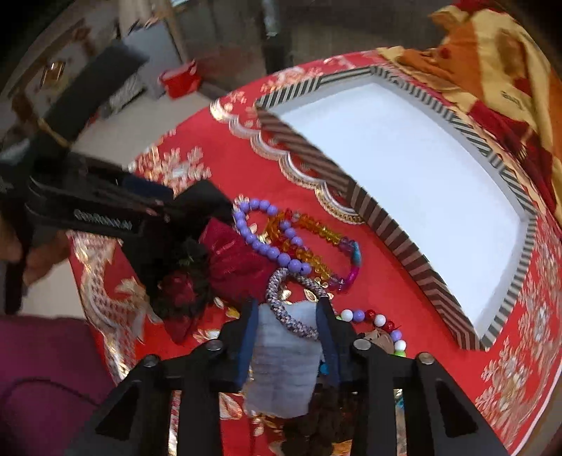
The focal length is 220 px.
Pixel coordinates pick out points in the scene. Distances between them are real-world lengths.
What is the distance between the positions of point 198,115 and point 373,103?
0.796ft

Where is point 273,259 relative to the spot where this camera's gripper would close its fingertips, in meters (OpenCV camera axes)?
(-0.008, -0.029, 0.030)

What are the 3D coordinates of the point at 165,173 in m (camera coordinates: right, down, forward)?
(-0.141, -0.091, 0.222)

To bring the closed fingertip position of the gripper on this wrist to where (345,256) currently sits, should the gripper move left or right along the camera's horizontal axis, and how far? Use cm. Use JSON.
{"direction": "right", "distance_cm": 4.9}

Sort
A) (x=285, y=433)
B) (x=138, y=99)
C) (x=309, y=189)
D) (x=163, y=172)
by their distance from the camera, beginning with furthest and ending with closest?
(x=138, y=99)
(x=163, y=172)
(x=309, y=189)
(x=285, y=433)

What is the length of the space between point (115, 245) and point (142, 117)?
96.63 inches

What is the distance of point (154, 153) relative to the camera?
0.23 metres

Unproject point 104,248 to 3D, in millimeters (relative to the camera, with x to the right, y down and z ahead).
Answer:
(-217, -1, 198)

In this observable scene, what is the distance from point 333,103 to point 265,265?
237 millimetres

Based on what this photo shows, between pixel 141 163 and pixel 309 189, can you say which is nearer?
pixel 309 189

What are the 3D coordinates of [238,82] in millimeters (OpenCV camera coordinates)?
(-327, -1221, 1222)

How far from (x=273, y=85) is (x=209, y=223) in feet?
0.81

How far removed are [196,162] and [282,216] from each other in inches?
5.23

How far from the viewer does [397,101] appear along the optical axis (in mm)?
236

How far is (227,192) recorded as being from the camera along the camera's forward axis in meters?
0.20

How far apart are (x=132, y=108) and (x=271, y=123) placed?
3.00m

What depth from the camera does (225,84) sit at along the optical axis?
4.585 ft

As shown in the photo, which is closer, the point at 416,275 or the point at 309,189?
the point at 416,275

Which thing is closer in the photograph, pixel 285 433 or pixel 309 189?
pixel 285 433

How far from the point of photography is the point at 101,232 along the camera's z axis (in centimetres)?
8.1

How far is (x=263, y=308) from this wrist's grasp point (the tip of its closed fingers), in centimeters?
1.4

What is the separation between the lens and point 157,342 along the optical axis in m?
0.16

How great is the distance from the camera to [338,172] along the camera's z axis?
0.527 feet

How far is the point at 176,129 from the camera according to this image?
235 mm

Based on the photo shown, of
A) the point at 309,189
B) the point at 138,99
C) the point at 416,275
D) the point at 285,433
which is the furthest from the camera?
the point at 138,99

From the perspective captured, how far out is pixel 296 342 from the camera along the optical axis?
0.12 m

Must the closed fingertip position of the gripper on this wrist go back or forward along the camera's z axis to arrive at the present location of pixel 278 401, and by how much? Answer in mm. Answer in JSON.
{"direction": "back", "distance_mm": 19}
